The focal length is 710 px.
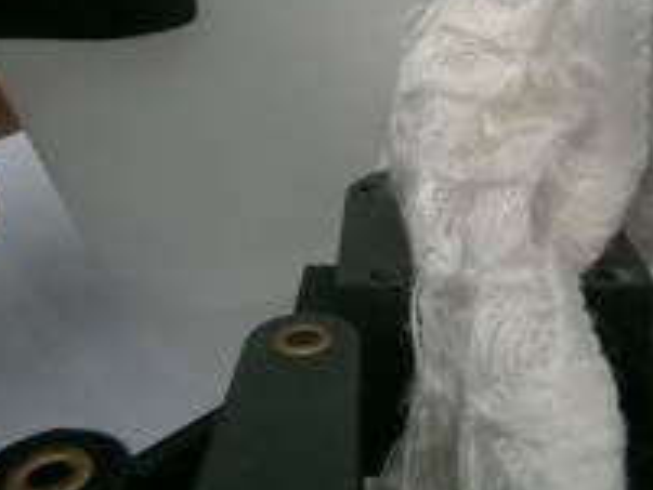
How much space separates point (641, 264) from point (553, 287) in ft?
0.063

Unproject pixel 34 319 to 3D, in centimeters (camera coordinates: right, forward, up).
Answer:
(-9.6, 24.9, -2.4)

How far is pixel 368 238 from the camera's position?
0.091 meters

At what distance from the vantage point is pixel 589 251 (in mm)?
77

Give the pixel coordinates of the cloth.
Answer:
[563, 128]

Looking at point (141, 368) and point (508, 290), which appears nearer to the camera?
point (508, 290)

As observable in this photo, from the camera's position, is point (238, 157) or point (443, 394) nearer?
point (443, 394)

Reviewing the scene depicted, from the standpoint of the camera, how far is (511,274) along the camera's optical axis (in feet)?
0.233

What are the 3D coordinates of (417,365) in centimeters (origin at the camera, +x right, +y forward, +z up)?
(1.0, 7.9, -1.3)

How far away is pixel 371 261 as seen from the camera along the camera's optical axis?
0.282 ft

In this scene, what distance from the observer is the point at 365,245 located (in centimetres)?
8.9

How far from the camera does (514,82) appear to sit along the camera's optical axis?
0.081 meters

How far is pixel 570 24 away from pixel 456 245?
29mm

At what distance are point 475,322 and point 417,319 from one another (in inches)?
0.41

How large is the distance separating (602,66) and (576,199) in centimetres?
1.5

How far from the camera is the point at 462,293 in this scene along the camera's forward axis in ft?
0.238

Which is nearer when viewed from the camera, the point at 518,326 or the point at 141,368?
the point at 518,326

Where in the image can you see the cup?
(258, 108)

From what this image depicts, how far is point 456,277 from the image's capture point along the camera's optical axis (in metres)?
0.073
